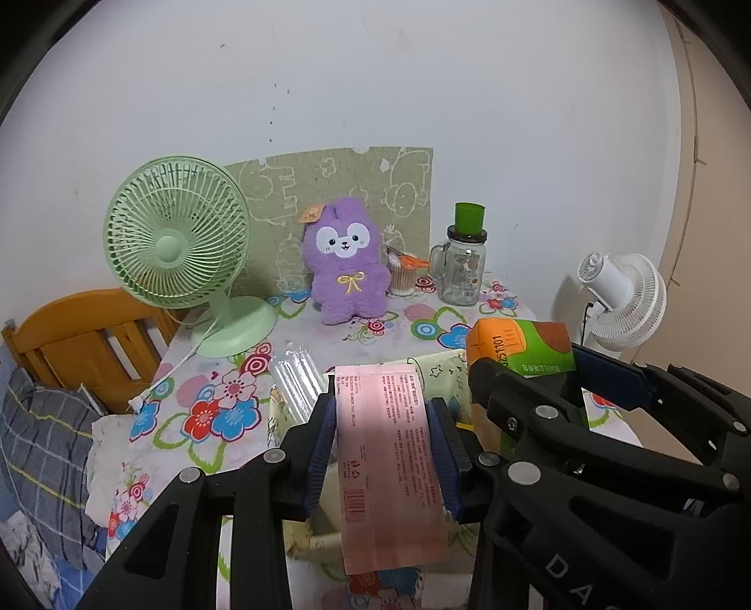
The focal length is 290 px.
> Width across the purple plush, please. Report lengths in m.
0.118 m
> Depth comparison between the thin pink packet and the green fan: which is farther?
The green fan
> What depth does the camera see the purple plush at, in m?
0.461 m
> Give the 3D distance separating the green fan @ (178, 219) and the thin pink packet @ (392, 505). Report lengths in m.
0.351 m
